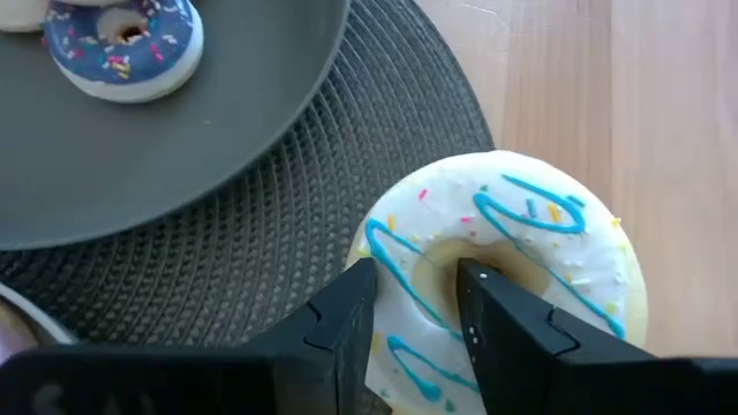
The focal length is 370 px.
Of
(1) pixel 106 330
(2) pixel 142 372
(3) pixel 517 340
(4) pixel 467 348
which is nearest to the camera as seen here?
(2) pixel 142 372

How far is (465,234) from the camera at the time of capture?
4.13 inches

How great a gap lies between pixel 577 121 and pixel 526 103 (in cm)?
2.3

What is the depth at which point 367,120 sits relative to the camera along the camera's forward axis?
0.485ft

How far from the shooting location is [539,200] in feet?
0.336

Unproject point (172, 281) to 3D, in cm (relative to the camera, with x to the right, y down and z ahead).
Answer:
(-6.7, 2.3, 12.4)

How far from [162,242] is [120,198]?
0.020 meters

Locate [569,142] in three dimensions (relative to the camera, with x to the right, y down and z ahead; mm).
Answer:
(82, -29, 154)

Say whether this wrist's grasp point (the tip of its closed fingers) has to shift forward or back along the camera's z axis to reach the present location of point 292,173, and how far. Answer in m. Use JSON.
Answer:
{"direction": "forward", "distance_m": 0.029}

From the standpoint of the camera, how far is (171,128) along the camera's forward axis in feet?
0.446

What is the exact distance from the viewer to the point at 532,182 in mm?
104

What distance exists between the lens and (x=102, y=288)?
0.401 ft

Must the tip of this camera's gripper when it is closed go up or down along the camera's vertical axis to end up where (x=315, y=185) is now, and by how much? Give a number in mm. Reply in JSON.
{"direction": "up", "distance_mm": 29}

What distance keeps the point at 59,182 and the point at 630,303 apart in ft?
0.589

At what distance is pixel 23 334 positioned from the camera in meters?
0.101

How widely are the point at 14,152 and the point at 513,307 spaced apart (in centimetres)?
16.7

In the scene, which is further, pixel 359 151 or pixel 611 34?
pixel 611 34

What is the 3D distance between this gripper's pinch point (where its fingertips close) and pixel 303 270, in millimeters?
39

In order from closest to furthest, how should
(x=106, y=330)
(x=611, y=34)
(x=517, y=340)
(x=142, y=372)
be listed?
(x=142, y=372)
(x=517, y=340)
(x=106, y=330)
(x=611, y=34)

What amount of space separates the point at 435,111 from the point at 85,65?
123 millimetres

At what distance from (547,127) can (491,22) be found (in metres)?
0.055

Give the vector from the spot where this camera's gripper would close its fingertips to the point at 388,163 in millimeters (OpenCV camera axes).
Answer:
(-4, -38, 34)

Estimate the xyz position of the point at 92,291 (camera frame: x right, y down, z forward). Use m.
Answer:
(-0.092, 0.026, 0.121)

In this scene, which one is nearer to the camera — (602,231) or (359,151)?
(602,231)

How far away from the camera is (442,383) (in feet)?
0.322

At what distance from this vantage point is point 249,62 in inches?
5.75

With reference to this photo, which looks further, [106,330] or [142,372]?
[106,330]
